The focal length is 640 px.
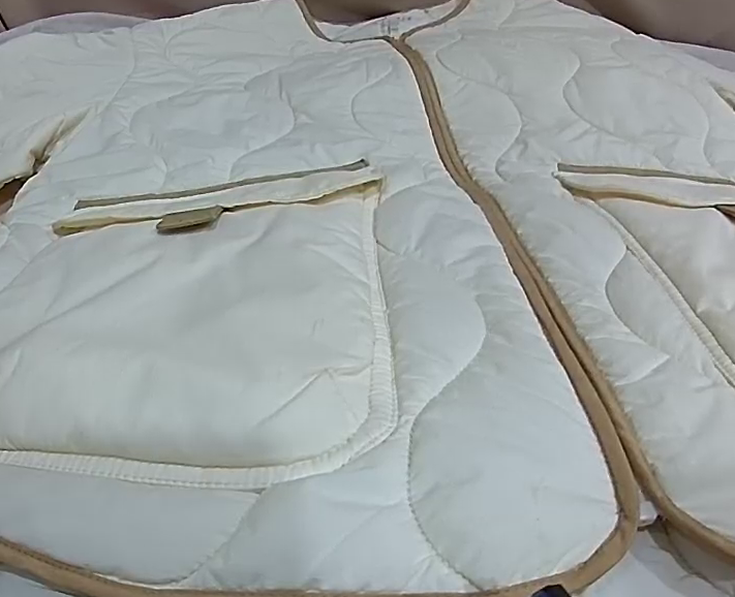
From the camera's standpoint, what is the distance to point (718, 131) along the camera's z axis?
1.246ft

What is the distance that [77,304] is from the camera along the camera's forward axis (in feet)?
0.720

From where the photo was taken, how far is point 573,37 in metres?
0.475

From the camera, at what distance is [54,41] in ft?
1.524

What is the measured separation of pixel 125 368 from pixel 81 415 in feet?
0.067

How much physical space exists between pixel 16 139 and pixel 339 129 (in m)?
0.220

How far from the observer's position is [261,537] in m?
0.140

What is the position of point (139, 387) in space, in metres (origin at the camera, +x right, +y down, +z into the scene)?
(-0.067, 0.025, 0.176)

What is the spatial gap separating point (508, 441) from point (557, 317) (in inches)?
2.71

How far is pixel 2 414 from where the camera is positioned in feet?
0.571

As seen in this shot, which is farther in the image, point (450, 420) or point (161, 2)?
point (161, 2)

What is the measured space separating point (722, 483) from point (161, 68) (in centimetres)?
46.1

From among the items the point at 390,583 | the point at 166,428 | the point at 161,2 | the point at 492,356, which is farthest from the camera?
the point at 161,2

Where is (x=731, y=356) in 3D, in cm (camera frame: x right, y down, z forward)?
(12.6, 1.4, 19.3)

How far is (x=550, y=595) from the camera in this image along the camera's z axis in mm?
100

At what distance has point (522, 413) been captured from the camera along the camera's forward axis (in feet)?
0.567

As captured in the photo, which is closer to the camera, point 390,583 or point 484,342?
point 390,583
